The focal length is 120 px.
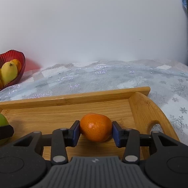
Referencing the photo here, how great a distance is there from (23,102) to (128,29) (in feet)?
1.45

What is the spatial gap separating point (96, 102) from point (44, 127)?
10.4 centimetres

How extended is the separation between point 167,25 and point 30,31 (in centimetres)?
59.3

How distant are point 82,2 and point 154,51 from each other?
0.36 metres

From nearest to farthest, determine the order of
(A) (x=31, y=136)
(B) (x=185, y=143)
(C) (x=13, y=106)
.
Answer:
(A) (x=31, y=136) < (B) (x=185, y=143) < (C) (x=13, y=106)

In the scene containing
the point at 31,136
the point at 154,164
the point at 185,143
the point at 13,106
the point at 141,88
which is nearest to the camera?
the point at 154,164

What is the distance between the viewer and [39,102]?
237mm

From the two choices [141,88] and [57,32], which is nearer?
[141,88]

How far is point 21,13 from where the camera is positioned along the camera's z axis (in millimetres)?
395

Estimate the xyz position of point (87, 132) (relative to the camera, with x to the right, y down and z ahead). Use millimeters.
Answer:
(-7, 40, 124)

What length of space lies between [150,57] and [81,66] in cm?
30.4

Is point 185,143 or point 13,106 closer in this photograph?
point 185,143

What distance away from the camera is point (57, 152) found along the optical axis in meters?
0.06

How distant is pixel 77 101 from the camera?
23.0 centimetres

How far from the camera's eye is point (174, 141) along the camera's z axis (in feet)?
0.23

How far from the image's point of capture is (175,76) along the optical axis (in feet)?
0.98

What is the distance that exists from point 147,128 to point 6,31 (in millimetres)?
688

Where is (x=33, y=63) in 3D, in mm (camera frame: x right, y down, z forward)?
(-300, -148, 546)

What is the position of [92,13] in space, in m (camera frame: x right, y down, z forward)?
(-0.008, -0.311, 0.404)

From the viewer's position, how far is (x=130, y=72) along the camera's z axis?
34.6cm

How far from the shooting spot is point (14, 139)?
0.18 metres

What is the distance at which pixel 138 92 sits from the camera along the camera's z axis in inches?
8.26

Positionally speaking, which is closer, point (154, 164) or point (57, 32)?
point (154, 164)
